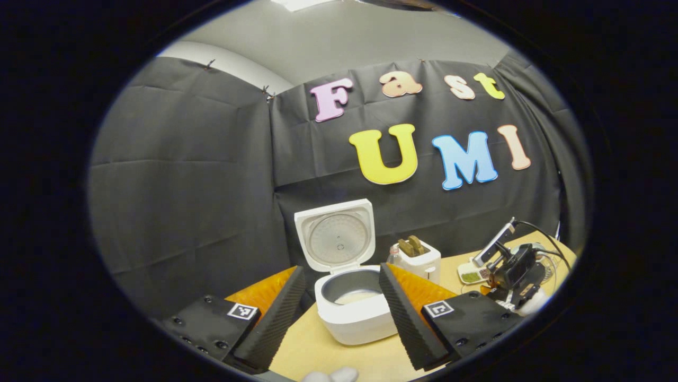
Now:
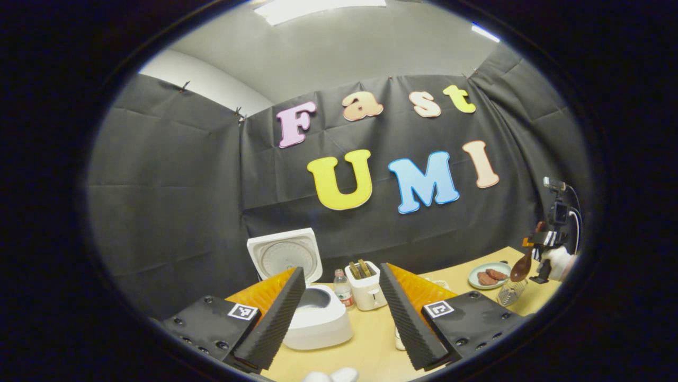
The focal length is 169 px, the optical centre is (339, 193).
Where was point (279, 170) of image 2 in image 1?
[316, 144]
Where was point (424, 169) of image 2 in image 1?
[465, 147]
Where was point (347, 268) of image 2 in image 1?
[396, 246]
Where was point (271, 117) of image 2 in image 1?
[304, 93]
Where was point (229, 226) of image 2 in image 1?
[260, 203]
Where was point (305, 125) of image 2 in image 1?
[343, 100]
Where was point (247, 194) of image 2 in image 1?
[280, 170]
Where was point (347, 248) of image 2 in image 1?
[391, 225]
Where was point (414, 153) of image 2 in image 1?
[455, 131]
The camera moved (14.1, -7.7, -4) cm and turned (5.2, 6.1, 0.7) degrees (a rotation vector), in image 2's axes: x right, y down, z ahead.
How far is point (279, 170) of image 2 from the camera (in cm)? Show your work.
Same point in image 1: (316, 144)
Lens distortion: too large to triangulate
Estimated depth ≈ 102.4 cm
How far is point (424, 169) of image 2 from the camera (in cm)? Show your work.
Same point in image 1: (465, 147)
Lens distortion: too large to triangulate
Estimated depth ≈ 84.4 cm
